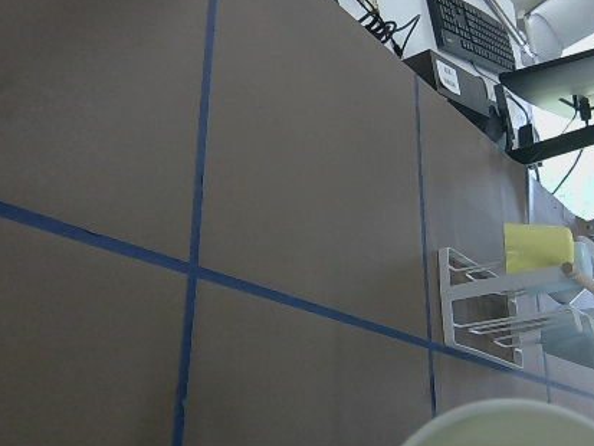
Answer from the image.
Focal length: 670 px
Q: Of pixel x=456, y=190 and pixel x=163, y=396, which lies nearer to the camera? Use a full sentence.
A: Of pixel x=456, y=190 and pixel x=163, y=396, nearest the camera position is pixel x=163, y=396.
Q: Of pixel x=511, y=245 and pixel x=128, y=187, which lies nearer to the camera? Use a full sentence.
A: Of pixel x=511, y=245 and pixel x=128, y=187, nearest the camera position is pixel x=128, y=187.
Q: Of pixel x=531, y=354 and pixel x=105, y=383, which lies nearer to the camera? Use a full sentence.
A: Of pixel x=531, y=354 and pixel x=105, y=383, nearest the camera position is pixel x=105, y=383.
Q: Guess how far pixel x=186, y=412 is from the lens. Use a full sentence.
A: The camera is separated from pixel x=186, y=412 by 20.1 inches.
